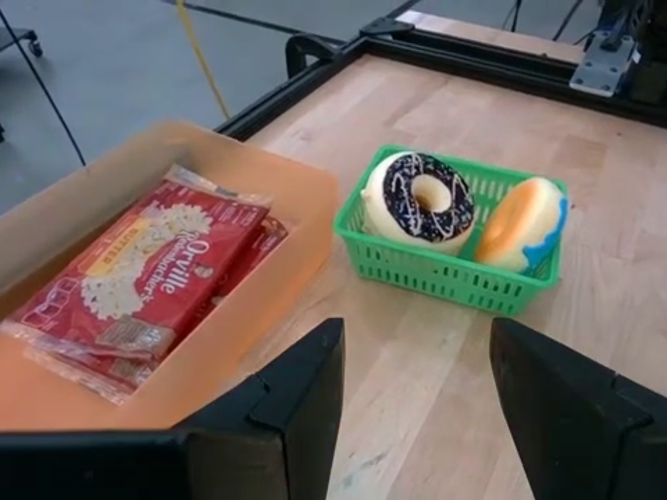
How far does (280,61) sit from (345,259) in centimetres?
259.1

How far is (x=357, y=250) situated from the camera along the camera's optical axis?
12.70 inches

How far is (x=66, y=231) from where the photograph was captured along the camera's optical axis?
0.366 m

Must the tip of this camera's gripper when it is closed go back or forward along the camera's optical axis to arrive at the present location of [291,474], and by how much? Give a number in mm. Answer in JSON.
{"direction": "back", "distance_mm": 44}

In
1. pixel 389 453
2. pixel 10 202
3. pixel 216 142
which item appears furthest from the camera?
pixel 10 202

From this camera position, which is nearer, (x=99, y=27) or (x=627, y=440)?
(x=627, y=440)

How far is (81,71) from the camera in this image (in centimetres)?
266.3

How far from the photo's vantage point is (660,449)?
0.049m

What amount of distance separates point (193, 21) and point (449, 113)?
3178mm

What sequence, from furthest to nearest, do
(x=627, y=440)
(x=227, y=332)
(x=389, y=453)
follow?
(x=227, y=332) > (x=389, y=453) > (x=627, y=440)

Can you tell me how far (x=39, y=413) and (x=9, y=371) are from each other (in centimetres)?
4.5

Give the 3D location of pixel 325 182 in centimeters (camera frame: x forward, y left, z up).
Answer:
(34.1, 0.5, 5.0)

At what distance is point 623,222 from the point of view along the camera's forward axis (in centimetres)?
37.7

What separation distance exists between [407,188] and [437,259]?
0.054 m

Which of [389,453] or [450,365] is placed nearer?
[389,453]

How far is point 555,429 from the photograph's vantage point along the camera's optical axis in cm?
7.2

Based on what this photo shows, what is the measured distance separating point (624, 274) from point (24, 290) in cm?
46.2

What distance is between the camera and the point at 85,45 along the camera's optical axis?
292.0cm

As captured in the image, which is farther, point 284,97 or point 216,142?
point 284,97

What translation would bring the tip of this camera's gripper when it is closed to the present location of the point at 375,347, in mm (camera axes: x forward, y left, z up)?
(203, -10, -48)

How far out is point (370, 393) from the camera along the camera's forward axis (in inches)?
11.34

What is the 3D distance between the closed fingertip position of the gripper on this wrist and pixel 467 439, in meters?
0.191

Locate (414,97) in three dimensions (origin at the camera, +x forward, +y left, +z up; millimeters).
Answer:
(546, -101, 186)

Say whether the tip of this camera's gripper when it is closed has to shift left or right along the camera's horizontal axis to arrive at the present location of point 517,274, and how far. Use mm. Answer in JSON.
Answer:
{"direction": "right", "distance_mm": 101}

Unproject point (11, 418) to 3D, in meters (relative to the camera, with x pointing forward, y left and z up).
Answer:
(0.294, 0.198, -0.104)

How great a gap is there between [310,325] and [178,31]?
10.582 feet

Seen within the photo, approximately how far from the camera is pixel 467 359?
29.9 centimetres
